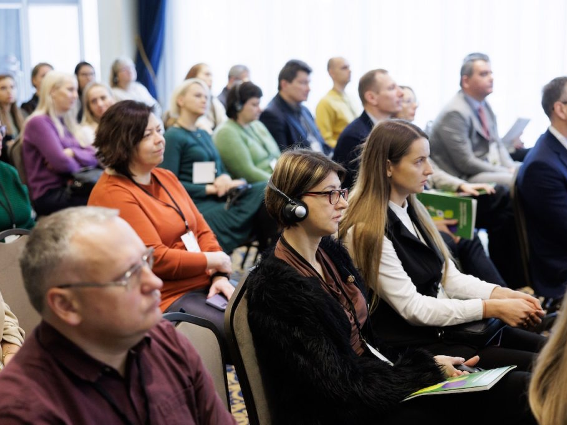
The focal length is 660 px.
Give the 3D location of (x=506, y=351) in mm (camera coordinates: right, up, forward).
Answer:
(748, -468, 2241)

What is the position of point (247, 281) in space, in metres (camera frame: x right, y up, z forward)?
(-0.10, -0.19, 1.86)

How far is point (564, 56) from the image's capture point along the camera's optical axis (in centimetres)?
683

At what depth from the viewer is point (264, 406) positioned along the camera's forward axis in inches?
69.8

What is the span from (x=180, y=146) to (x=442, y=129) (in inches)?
76.1

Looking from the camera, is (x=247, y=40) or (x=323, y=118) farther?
(x=247, y=40)

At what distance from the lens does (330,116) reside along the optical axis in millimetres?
6081

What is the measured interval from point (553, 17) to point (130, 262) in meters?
6.77

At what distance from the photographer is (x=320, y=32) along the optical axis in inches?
327

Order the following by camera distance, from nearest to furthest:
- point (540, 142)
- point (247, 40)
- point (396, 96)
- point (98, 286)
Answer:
point (98, 286)
point (540, 142)
point (396, 96)
point (247, 40)

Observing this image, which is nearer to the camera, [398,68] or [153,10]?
[398,68]

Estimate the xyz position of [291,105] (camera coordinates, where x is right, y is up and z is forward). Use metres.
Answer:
(0.07, 0.89, 5.52)

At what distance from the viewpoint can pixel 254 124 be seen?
4958 mm

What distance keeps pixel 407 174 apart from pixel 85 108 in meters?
3.41

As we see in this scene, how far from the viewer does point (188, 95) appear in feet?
13.7

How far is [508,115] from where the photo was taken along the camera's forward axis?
7.16m

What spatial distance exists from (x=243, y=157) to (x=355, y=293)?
2.68m

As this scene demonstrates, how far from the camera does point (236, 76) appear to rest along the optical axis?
7626 millimetres

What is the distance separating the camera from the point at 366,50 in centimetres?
798

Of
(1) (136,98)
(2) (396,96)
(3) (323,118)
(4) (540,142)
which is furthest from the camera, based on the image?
(1) (136,98)

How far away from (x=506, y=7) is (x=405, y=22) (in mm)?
1128

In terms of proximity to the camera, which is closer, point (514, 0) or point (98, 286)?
point (98, 286)

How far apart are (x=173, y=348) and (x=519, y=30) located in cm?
666
